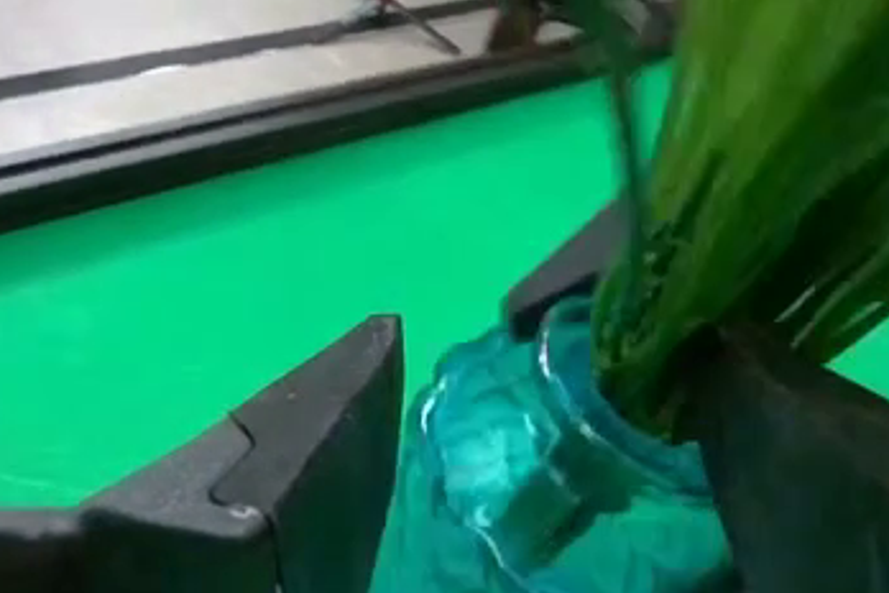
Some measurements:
> How far do you have to raise or lower the gripper, in its own frame, to point straight at the vase at <553, 553>? Reply in plain English.
It's 3.1 cm down.
> Exercise: find the lateral displacement from the fingertips to the vase at <553, 553>. Reply in plain English.
Roughly 0.4 cm to the right.
